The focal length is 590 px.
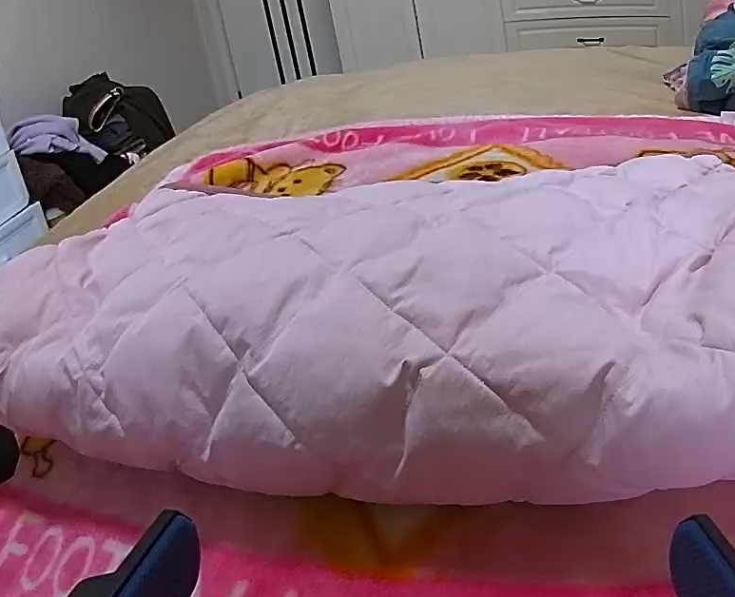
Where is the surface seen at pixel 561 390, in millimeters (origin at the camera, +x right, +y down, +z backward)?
(75, 35, -215)

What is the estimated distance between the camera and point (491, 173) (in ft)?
2.24

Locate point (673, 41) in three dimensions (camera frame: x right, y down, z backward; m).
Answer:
(1.417, -1.283, -2.335)

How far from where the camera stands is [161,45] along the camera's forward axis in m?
3.00

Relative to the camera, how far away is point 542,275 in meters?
0.27

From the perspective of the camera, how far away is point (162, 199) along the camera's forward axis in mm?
521

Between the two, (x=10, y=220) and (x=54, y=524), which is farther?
(x=10, y=220)

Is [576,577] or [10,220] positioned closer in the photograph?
[576,577]

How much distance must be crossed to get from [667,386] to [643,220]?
5.04 inches

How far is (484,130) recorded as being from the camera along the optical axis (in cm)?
82.7

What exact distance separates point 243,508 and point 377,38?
8.994 feet

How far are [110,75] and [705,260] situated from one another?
2972 millimetres

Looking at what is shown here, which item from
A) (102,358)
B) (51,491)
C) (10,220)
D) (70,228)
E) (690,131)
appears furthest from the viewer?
(10,220)

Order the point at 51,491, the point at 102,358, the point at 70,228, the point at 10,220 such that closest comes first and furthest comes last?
the point at 102,358 → the point at 51,491 → the point at 70,228 → the point at 10,220

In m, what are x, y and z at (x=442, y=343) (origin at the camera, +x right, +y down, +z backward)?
(0.032, 0.019, -0.245)

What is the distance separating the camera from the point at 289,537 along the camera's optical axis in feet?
0.92

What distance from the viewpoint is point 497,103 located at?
1.08 meters

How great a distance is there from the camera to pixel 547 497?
232mm

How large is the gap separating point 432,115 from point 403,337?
2.953 feet

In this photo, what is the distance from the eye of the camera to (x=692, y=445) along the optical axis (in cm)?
19.5

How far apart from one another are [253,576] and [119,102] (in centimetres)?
242.8

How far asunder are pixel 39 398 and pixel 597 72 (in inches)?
53.51

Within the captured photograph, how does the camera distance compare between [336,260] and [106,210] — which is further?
[106,210]
